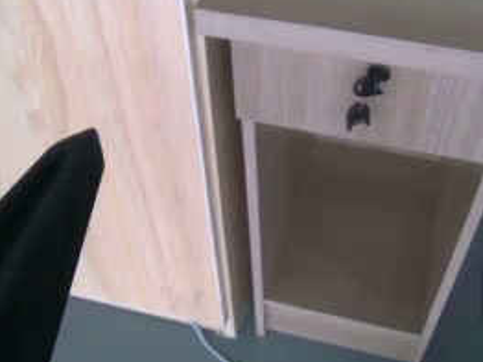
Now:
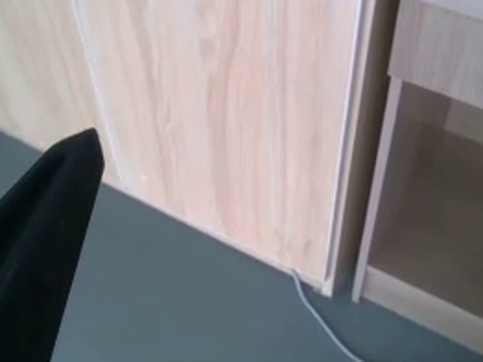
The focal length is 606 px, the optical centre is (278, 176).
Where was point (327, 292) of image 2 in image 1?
[230, 334]
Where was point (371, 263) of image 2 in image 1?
[267, 297]
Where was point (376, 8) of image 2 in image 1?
[208, 54]
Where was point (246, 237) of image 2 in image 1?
[132, 298]
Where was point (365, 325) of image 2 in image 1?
[276, 359]
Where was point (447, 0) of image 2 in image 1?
[277, 39]
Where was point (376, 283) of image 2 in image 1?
[278, 314]
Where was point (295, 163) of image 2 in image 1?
[163, 220]
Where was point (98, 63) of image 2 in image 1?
out of view
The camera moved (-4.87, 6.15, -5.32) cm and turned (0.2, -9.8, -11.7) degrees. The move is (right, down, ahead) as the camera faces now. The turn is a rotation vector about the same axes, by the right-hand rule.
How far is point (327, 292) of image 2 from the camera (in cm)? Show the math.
Same point in image 1: (230, 334)
Lens distortion: small
Corrected for the turn = (230, 334) rotated by (-0.2, 9.8, 11.7) degrees = (302, 333)
Parallax in y = 333 - 292 = 41 px
Pixels from centre = 333 - 176 = 157 px
Depth = (focal length * move down - pixels from centre * move ahead) / parallax = (606 * 6.15 - 157 * (-5.32)) / 41 = (3726.9 - (-835.24)) / 41 = 4562.14 / 41 = 111.3 cm
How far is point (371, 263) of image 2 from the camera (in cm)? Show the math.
Same point in image 1: (267, 297)
Lens distortion: small
Corrected for the turn = (267, 297) rotated by (-0.2, 9.8, 11.7) degrees = (346, 306)
Parallax in y = 306 - 263 = 43 px
Pixels from centre = 306 - 176 = 130 px
Depth = (focal length * move down - pixels from centre * move ahead) / parallax = (606 * 6.15 - 130 * (-5.32)) / 43 = (3726.9 - (-691.6)) / 43 = 4418.5 / 43 = 102.8 cm
